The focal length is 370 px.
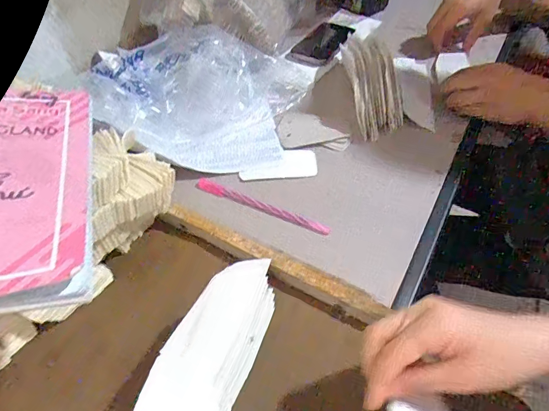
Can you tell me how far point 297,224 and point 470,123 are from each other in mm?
310

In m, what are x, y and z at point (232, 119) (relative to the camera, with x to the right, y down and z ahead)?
(-0.063, -0.128, 0.558)

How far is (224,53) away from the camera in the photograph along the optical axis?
0.556 metres

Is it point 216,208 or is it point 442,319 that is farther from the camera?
point 216,208

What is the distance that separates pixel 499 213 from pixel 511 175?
0.083m

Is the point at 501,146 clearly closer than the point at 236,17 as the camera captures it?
Yes

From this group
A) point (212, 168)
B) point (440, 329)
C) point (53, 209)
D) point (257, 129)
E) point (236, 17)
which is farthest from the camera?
point (236, 17)

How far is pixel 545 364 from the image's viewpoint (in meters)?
0.259

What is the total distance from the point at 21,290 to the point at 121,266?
0.623ft

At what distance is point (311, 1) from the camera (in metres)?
0.836

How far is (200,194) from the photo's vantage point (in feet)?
1.566

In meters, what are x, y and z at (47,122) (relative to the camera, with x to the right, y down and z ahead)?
(-0.222, -0.081, 0.364)

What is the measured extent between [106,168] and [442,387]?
0.330m

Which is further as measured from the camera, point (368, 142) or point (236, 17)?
point (236, 17)

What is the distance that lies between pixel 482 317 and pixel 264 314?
0.586 feet

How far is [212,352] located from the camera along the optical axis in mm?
310

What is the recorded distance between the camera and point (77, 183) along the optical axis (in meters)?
0.320

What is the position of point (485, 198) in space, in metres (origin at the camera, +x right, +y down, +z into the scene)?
(0.341, -0.011, 0.606)

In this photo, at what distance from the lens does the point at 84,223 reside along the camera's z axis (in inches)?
11.27

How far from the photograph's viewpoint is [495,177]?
0.571m

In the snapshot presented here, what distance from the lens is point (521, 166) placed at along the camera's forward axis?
21.50 inches

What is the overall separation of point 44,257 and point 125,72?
0.370 meters

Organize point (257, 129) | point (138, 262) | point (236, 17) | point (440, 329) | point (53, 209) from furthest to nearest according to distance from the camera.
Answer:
point (236, 17) → point (257, 129) → point (138, 262) → point (53, 209) → point (440, 329)
